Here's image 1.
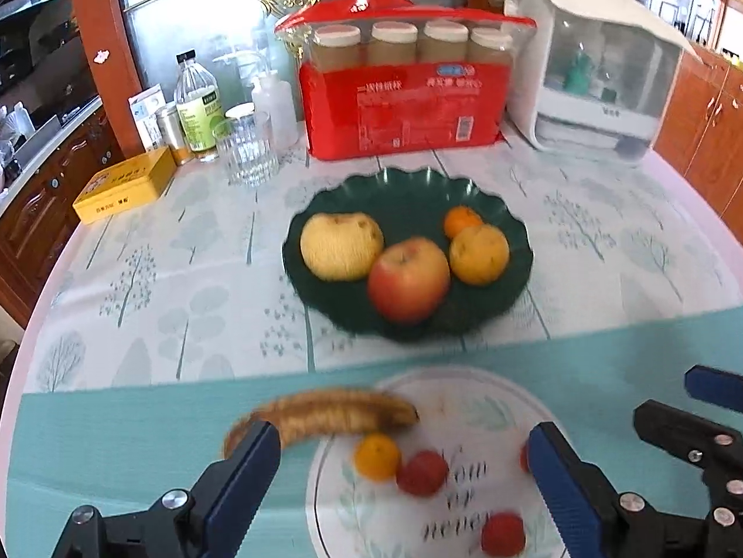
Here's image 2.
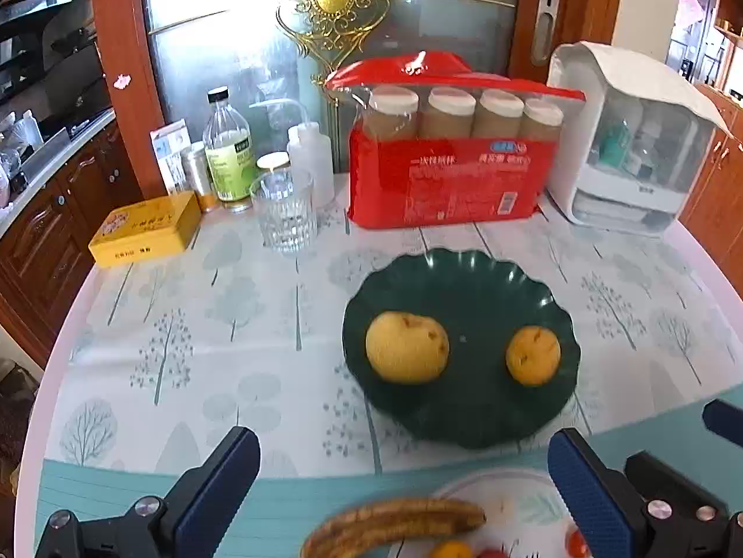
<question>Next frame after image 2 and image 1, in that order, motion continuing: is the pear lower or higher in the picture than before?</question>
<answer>higher</answer>
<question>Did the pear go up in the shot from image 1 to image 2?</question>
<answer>no</answer>
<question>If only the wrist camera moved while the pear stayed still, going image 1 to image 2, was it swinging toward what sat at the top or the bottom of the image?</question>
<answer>the top</answer>
